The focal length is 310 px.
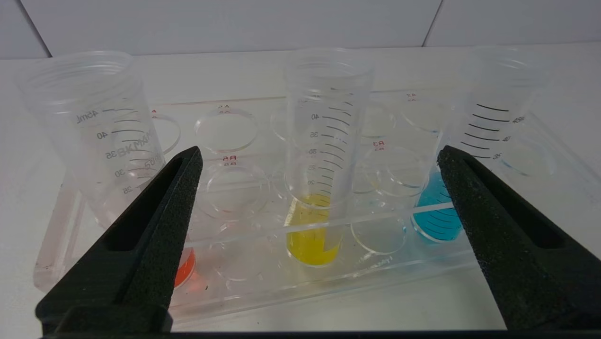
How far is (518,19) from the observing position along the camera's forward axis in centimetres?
36.3

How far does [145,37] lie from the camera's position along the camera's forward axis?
11.58 inches

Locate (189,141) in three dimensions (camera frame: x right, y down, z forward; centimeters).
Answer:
(-8.8, -2.2, 24.0)

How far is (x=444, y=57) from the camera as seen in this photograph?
35.9cm

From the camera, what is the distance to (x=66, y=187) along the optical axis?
7.99 inches

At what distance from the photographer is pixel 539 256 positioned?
0.072m

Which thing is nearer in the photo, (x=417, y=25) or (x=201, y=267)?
(x=201, y=267)

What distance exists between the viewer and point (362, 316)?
173 mm

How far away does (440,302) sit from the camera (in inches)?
7.18

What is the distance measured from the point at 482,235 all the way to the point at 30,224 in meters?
0.239

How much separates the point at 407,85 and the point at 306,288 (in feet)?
0.772

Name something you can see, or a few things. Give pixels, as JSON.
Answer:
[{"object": "clear rack", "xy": [261, 293]}, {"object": "yellow test tube", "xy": [323, 156]}, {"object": "blue test tube", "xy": [489, 136]}, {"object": "red-tipped tube", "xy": [105, 136]}]

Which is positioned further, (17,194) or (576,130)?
(576,130)

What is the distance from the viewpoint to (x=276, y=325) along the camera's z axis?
0.542ft

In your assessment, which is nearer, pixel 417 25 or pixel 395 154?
pixel 395 154

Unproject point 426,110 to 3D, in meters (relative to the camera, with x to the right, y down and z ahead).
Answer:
(0.122, -0.057, 0.296)

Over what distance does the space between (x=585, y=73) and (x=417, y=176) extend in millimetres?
307

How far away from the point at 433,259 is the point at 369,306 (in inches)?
2.17
